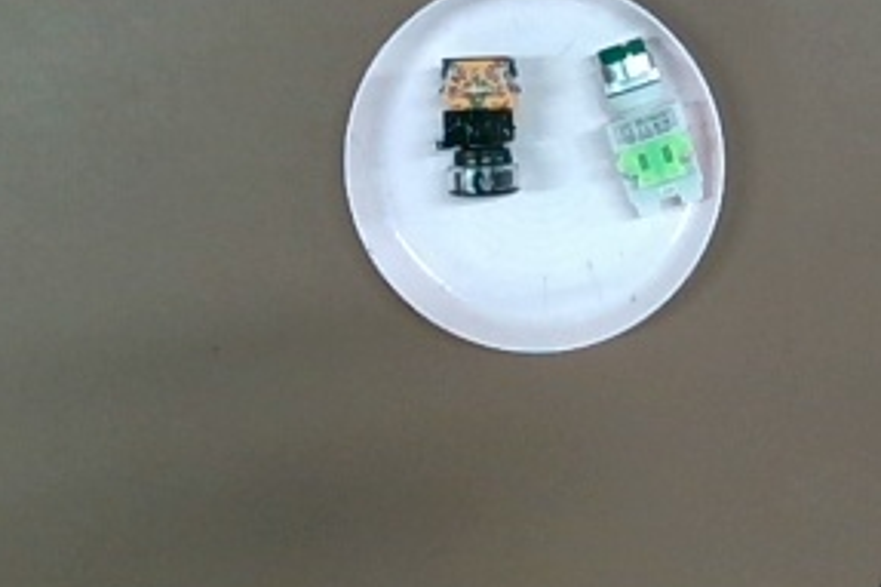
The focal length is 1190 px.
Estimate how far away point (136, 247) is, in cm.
60.4
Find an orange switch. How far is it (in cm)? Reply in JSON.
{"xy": [480, 124], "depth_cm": 57.1}
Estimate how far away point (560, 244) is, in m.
0.594
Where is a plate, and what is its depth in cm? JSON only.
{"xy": [538, 284], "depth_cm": 59.6}
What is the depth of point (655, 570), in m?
0.611
